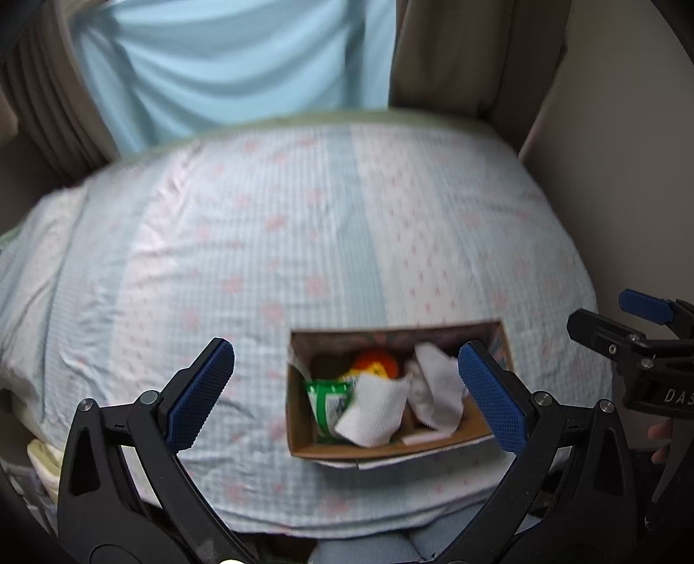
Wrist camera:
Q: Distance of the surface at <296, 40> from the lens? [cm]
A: 65.9cm, roughly.
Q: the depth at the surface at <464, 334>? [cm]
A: I'd estimate 36.4cm.
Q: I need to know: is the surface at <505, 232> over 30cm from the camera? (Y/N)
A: Y
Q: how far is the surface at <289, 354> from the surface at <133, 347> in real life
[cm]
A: Close to 36.9cm.
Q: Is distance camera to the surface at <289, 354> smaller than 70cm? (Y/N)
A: Y
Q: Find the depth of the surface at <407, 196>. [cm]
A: It's 57.2cm away.
